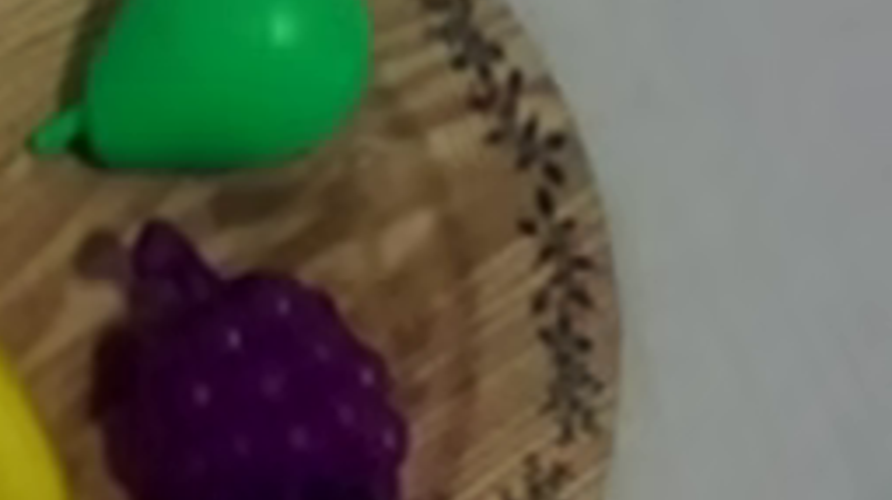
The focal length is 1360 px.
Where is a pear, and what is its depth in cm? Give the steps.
Pixel: (225, 47)
Edge pixels: (89, 41), (372, 41)
Size in the image = 372 − 89 = 283 px
True size ≈ 8.1 cm
Depth = focal length × true size / size in the image = 1360 × 8.1 / 283 = 38.9 cm
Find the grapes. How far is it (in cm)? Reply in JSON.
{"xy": [250, 396], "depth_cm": 35.9}
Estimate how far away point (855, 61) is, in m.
0.521
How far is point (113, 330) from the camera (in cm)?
40.2
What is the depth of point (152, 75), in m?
0.372
